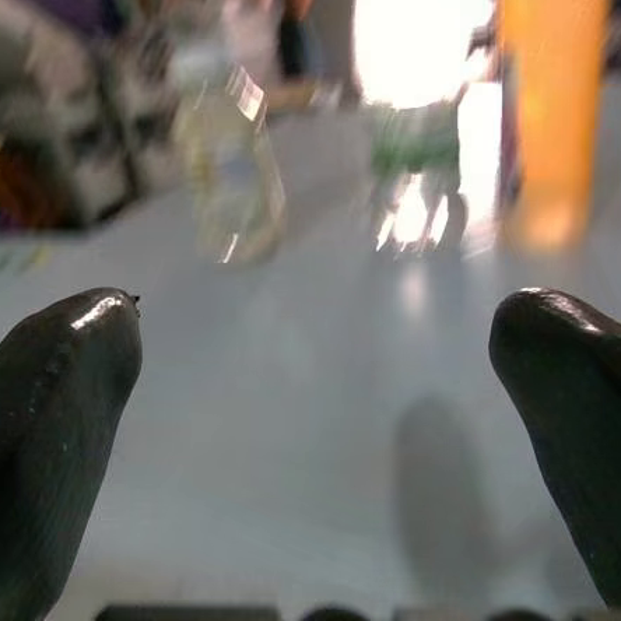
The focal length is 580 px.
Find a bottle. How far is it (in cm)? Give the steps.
Pixel: (223, 144)
Opposite edges: (211, 70), (247, 260)
Span in the image = √((247 − 211)² + (260 − 70)²) = 193 px
Actual span ≈ 11.9 cm
Distance = focal length × actual span / span in the image = 580 × 11.9 / 193 = 35.8 cm
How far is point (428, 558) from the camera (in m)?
0.170
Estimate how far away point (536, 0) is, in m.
0.279
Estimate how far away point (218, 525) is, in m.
0.196
